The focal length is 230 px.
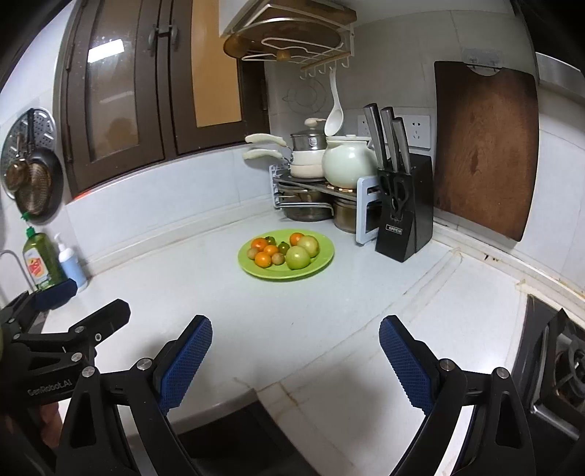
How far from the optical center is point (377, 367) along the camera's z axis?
259 millimetres

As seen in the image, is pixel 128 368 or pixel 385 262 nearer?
pixel 128 368

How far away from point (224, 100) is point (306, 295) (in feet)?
2.349

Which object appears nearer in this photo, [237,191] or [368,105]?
[368,105]

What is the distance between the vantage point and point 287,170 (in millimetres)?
770

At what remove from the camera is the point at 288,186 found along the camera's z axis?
66.4 centimetres

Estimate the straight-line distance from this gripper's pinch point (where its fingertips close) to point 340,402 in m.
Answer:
0.180

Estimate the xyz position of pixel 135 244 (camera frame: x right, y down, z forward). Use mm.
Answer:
(-502, -21, 579)

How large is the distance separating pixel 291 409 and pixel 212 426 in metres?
0.123

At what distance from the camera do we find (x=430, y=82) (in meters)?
0.369

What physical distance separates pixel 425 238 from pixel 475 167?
22.5 cm

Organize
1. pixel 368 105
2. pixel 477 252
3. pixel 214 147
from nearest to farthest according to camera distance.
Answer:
pixel 368 105 → pixel 477 252 → pixel 214 147

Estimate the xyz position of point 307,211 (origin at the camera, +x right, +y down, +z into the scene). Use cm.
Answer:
(3.6, -12.1, 68.3)

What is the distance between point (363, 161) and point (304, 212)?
26.7 cm

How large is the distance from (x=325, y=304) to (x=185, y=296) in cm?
28.2

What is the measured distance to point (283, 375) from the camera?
264 millimetres

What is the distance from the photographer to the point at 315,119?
608mm

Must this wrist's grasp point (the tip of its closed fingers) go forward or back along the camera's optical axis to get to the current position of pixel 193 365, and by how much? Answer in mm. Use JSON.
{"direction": "back", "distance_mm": 44}

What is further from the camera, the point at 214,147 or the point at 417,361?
the point at 214,147

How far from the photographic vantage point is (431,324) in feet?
1.002

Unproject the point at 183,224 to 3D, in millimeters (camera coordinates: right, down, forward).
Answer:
(-362, -86, 661)

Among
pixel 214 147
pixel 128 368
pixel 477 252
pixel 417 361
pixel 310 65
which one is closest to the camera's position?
pixel 417 361

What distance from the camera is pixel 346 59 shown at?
45.2 centimetres

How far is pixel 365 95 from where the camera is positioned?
0.549m

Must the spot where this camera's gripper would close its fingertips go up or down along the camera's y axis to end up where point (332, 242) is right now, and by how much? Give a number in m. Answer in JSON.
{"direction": "up", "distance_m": 0.056}

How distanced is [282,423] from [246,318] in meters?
0.192

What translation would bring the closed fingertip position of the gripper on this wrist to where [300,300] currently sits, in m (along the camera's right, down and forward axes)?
(0.007, 0.050, 0.263)
